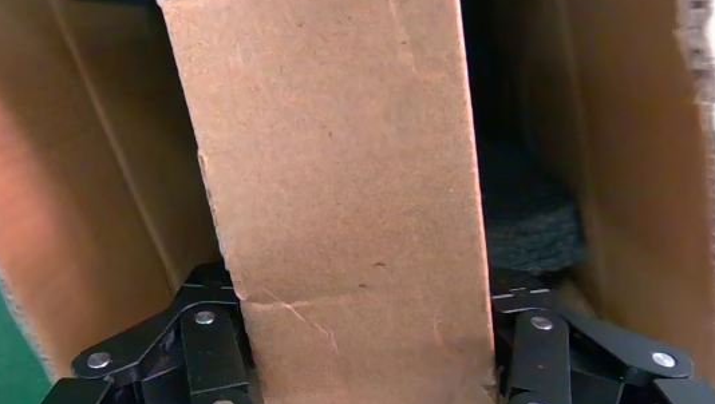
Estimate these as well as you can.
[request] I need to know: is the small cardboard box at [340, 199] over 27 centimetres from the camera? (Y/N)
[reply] N
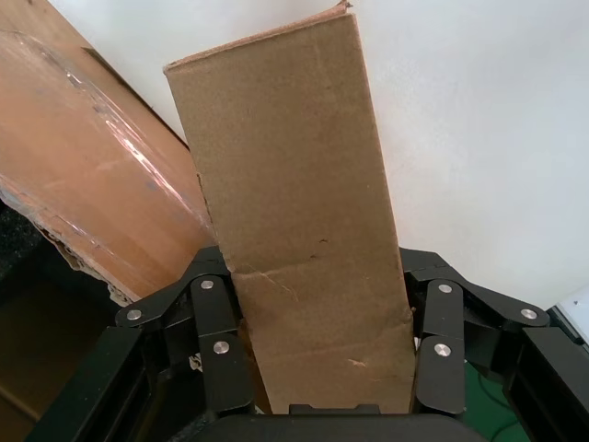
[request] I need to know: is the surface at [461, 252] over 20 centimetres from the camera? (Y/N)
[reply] Y
